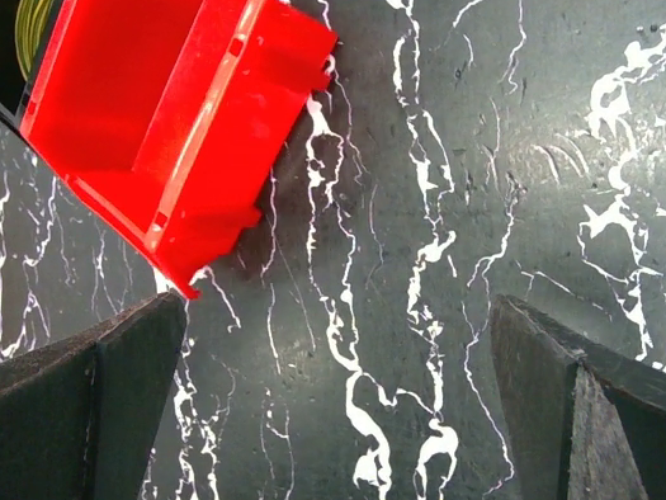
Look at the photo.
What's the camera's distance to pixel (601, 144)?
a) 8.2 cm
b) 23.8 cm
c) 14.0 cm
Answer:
b
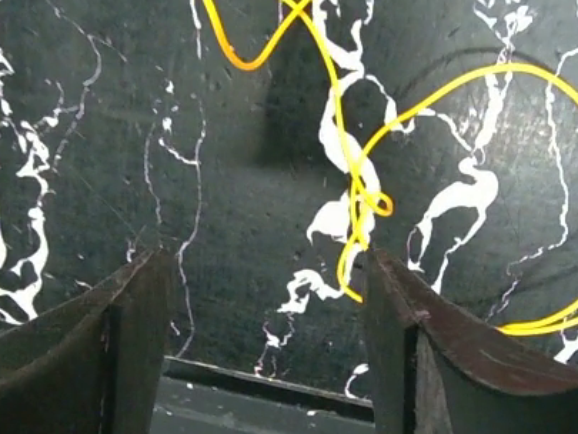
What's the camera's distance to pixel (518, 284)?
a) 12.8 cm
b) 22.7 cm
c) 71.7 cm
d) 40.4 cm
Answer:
b
